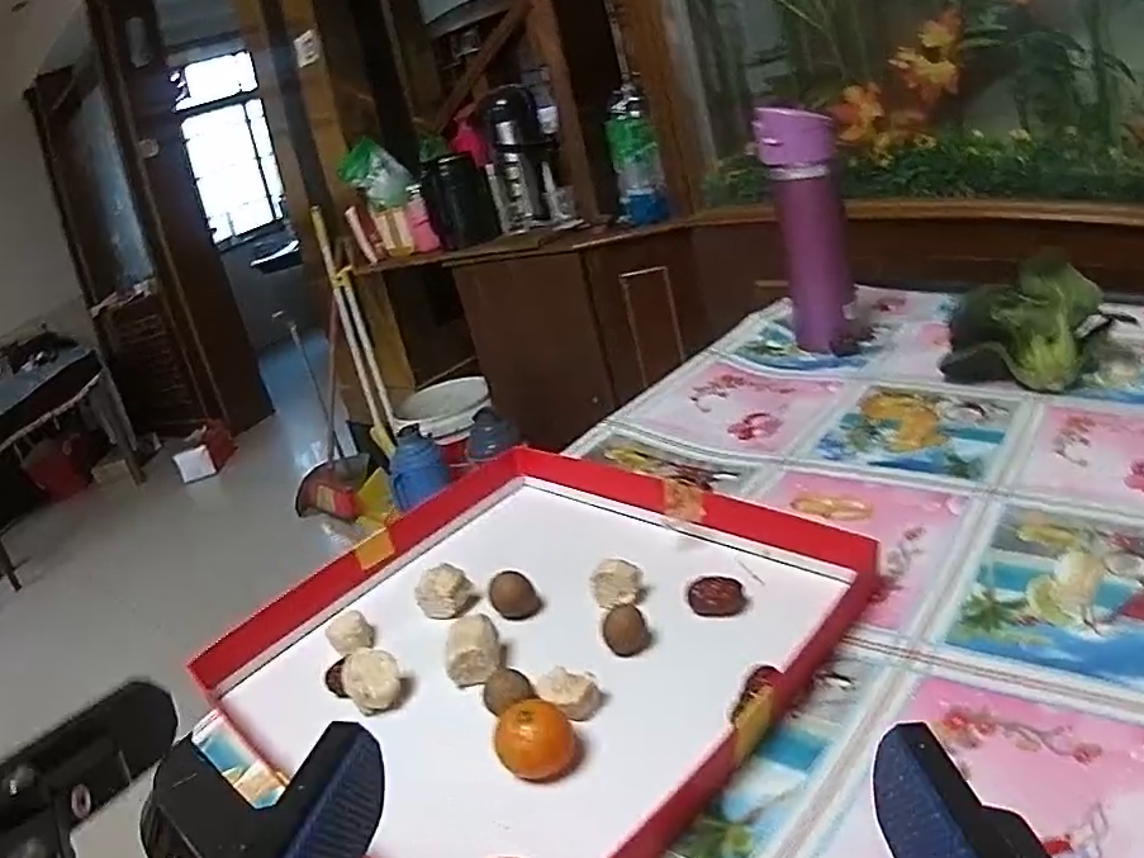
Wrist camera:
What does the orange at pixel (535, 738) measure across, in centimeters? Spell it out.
three centimetres
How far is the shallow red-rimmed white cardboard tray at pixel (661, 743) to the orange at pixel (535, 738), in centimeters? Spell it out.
five centimetres
